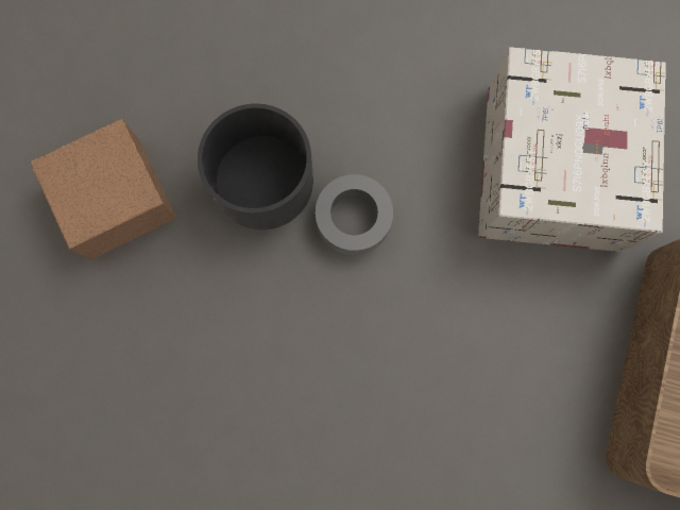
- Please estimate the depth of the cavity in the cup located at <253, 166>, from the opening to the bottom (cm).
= 5.0
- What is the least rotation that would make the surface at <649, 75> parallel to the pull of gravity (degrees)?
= 90
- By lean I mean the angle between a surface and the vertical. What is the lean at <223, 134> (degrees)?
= 1
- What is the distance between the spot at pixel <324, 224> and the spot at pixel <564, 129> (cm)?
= 16.4
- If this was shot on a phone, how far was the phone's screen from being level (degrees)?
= 10
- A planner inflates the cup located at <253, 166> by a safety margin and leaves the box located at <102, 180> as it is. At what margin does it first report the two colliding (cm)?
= 2.9
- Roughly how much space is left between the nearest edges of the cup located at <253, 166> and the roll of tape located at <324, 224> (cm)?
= 0.7
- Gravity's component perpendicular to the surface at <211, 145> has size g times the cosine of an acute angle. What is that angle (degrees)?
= 89
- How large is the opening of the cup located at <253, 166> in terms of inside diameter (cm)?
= 6.6
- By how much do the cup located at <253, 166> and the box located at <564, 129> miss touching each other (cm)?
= 11.7
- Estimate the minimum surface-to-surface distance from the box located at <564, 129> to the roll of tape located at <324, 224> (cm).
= 6.1
